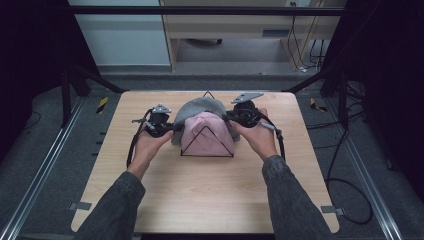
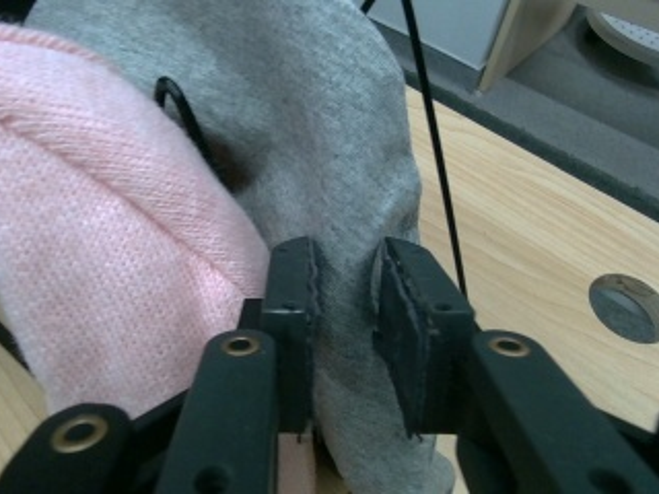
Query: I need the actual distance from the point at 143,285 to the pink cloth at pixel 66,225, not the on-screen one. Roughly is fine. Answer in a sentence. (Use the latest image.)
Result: The distance is about 2 centimetres.
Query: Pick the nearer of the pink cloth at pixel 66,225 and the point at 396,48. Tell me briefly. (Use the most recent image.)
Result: Should be the pink cloth at pixel 66,225.
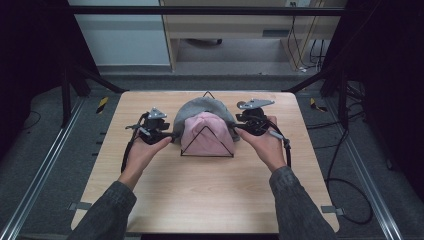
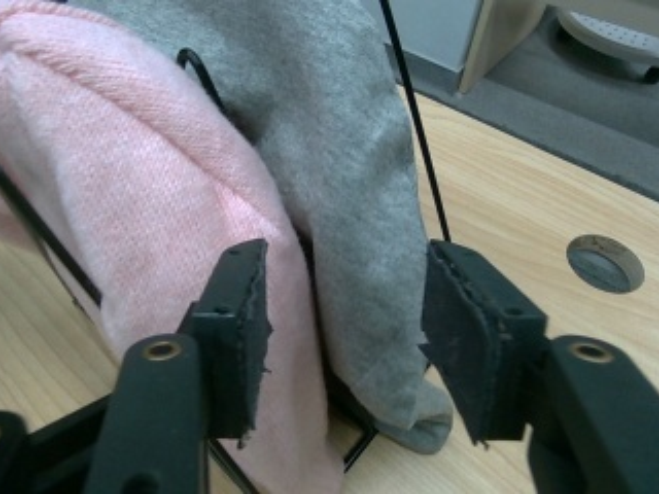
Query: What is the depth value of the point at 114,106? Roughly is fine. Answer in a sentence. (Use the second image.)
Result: I'd estimate 9 centimetres.
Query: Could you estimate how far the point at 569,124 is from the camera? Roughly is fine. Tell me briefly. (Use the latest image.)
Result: Depth: 135 centimetres.
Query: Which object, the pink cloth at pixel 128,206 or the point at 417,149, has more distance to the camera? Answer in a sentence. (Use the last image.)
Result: The point at 417,149 is farther.
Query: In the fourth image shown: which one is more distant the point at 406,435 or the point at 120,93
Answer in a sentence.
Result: The point at 406,435, it's more distant.
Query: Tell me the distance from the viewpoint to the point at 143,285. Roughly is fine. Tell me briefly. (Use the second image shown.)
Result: 9 centimetres, roughly.
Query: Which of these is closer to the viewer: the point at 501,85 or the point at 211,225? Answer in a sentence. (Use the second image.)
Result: The point at 211,225 is the nearer one.
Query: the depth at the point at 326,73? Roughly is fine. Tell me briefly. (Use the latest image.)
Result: Approximately 12 centimetres.
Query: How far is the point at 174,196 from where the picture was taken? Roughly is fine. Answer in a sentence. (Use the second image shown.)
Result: I'd say 9 centimetres.
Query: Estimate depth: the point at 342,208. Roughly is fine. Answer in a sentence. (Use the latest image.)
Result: I'd estimate 13 centimetres.
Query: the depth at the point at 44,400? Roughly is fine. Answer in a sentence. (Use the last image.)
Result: It's about 24 centimetres away.
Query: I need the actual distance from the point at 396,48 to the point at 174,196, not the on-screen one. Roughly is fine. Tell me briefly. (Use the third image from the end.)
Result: Best guess: 154 centimetres.
